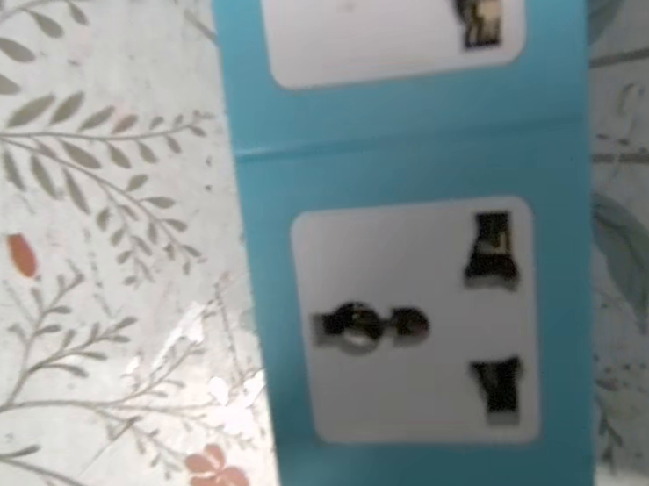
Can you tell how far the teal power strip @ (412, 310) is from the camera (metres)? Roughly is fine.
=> 0.08 metres
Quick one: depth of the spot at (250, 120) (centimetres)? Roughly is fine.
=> 8 centimetres
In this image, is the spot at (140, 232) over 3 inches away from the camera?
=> Yes
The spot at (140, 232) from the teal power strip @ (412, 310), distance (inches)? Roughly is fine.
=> 3 inches
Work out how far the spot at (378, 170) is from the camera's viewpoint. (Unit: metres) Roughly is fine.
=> 0.08 metres
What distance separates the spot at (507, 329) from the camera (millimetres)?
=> 80 millimetres
